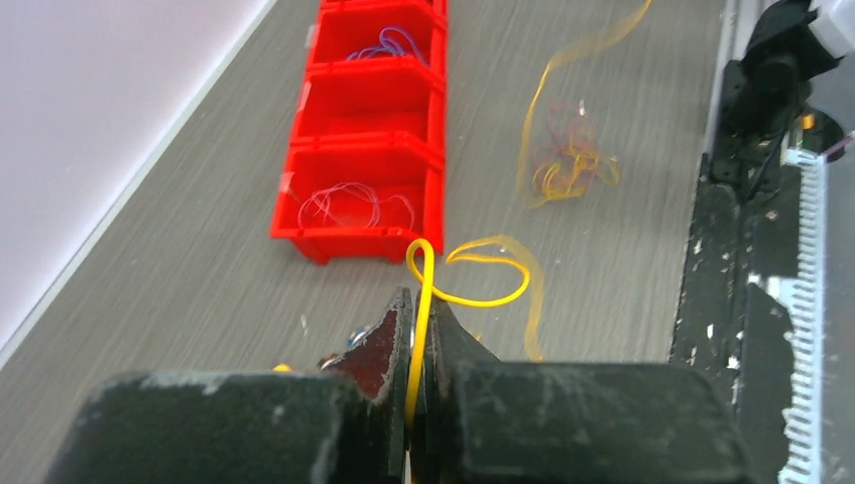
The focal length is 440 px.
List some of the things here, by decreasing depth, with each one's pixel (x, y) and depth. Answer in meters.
blue cable: [386, 45], 0.639 m
red plastic bin: [339, 33], 0.627 m
red plastic bin: [337, 104], 0.599 m
red plastic bin: [406, 179], 0.543 m
white cable: [320, 202], 0.542 m

